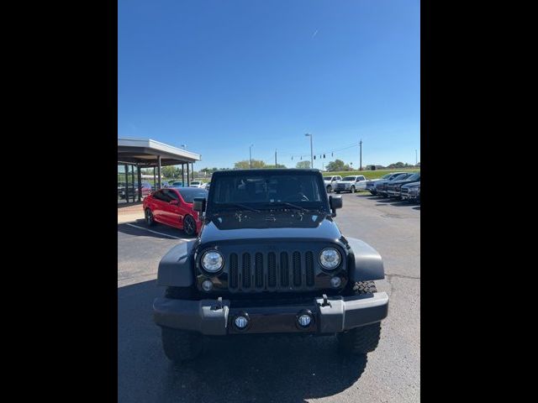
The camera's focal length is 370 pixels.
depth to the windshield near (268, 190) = 4.5 m
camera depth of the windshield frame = 4.4 m
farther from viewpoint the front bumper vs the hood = the hood
